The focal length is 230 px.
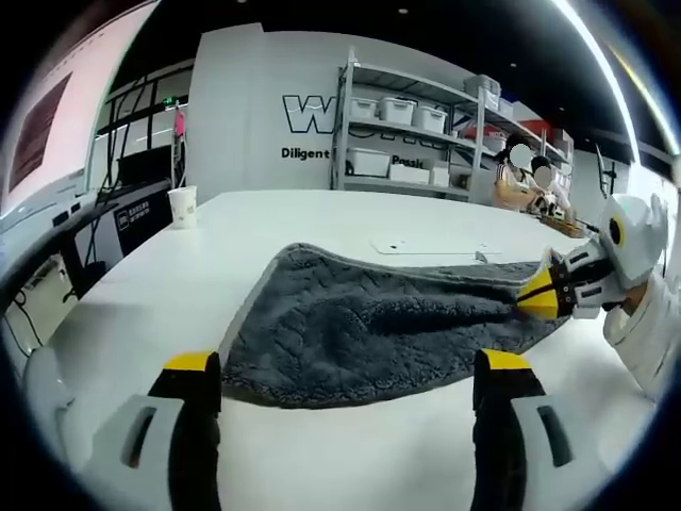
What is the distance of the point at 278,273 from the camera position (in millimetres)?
207

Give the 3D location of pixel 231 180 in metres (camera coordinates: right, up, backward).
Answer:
(-1.257, 0.830, -2.182)

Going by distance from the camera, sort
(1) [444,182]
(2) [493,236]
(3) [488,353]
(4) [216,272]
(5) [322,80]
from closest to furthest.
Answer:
(3) [488,353], (4) [216,272], (2) [493,236], (5) [322,80], (1) [444,182]

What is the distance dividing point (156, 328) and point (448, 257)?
0.409 metres

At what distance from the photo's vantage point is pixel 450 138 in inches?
75.34

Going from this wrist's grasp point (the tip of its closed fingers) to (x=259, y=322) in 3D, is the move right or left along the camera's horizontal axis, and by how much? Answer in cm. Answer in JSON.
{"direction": "left", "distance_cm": 6.3}

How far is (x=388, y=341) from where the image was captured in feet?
0.541

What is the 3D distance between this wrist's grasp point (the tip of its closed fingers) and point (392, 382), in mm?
51

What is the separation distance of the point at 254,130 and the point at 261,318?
99.59 inches

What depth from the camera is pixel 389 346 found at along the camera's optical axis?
0.161m

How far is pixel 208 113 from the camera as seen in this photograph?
1756 mm

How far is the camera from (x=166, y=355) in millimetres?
128

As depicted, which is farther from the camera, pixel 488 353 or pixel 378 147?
pixel 378 147

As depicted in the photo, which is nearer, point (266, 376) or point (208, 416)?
point (208, 416)

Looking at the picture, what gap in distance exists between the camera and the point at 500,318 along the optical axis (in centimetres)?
18.3

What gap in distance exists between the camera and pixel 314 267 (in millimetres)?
216

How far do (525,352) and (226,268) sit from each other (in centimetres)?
35.7

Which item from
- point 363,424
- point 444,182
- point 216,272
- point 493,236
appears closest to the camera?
point 363,424

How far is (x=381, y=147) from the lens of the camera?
244.3cm

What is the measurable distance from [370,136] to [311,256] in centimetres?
257.4

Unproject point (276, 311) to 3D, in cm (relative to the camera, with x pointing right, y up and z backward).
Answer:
(-5.5, -4.5, -17.2)

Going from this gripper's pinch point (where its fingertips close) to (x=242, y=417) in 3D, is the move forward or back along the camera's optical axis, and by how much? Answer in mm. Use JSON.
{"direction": "back", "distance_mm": 23}

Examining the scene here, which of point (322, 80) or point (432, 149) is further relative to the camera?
point (432, 149)

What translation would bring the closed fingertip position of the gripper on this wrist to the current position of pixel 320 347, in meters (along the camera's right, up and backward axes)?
(-0.015, -0.016, -0.029)

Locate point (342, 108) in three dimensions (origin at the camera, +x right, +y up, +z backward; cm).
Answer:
(-2.6, 154.9, -201.1)

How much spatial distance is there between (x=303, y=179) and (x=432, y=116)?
1.560m

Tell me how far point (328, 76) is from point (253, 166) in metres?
1.363
